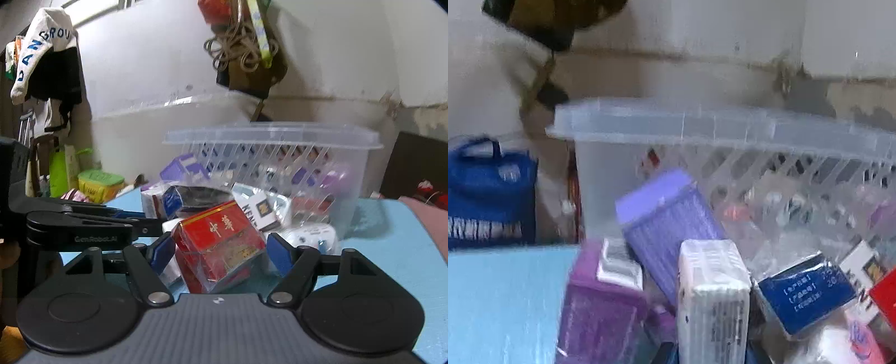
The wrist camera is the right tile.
- Is the spot at (829,133) nearer the camera than the spot at (871,347) is? True or false?
- False.
- Tell me how far it is between the upright white box at (713,336) and the spot at (810,54).
- 53.6 inches.
- Can you tell how far the upright white box at (713,336) is from the camera?
- 5.1 inches.
- Would you say the spot at (731,314) lies more than 9 inches from where the camera is? True or false?
- False.
